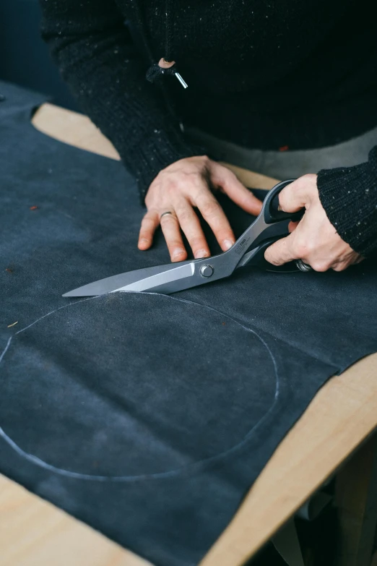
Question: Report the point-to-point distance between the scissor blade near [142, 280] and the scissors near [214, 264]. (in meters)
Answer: 0.081 m.

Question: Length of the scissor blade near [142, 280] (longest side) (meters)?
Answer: 0.141 m.

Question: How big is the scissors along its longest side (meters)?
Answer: 0.274 m.

